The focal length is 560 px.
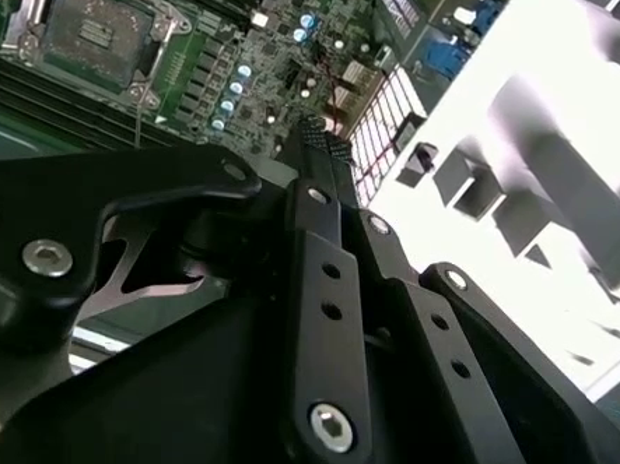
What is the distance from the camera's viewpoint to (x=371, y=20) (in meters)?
0.328

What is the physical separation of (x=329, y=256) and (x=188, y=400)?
39 millimetres

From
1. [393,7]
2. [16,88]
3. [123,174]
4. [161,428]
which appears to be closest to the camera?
[161,428]

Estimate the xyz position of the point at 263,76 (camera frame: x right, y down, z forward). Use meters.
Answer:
(-0.029, -0.099, 0.346)

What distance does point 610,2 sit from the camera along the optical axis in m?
0.305

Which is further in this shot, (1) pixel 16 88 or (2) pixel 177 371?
(1) pixel 16 88

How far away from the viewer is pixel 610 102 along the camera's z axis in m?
0.380

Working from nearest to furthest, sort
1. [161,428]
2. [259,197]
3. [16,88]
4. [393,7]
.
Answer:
1. [161,428]
2. [259,197]
3. [393,7]
4. [16,88]

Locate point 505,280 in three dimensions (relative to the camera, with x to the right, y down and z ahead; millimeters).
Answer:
(163, 40, 479)

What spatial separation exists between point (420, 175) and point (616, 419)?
6.695 feet

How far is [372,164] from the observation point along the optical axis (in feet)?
0.857

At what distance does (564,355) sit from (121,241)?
525 mm

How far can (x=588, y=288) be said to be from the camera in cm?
48.6

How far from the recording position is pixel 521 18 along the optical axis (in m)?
0.185

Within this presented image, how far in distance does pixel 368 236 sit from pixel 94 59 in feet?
0.922

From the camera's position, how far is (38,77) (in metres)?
0.339

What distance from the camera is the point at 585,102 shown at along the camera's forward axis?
1.246 feet

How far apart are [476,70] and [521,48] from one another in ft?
0.052

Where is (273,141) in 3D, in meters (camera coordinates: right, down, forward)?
(-0.025, -0.061, 0.373)

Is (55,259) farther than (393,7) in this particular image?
No

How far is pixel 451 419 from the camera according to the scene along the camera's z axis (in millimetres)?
76

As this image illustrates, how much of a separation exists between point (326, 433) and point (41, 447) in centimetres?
3.0

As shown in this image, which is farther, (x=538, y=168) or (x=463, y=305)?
(x=538, y=168)
